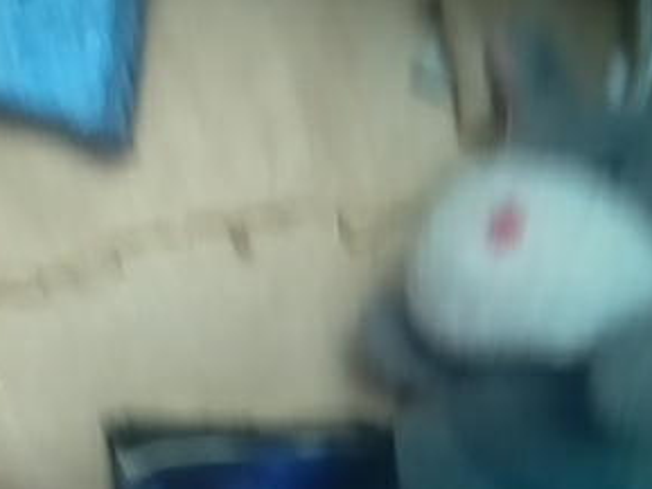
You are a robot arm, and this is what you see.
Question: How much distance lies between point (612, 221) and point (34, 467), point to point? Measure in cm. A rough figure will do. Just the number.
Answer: 9

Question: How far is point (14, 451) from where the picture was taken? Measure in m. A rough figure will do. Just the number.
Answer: 0.12

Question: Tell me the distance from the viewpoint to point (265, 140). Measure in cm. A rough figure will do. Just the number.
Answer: 13

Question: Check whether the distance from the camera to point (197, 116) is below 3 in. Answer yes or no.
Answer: no

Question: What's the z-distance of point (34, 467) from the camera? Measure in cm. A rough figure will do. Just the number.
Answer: 12

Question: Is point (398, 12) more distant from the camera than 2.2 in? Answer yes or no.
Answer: yes

